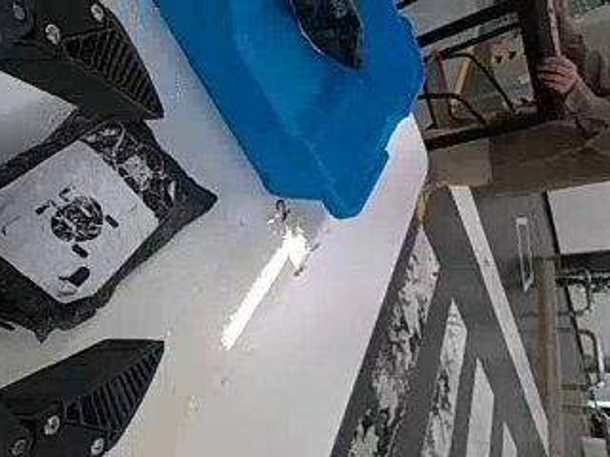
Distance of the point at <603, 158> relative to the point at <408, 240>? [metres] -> about 1.42 m
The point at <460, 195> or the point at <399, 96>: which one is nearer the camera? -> the point at <399, 96>
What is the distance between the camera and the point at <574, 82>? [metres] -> about 1.02 m
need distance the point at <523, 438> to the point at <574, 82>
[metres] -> about 4.60 m
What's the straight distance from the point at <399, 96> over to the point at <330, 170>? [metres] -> about 0.17 m
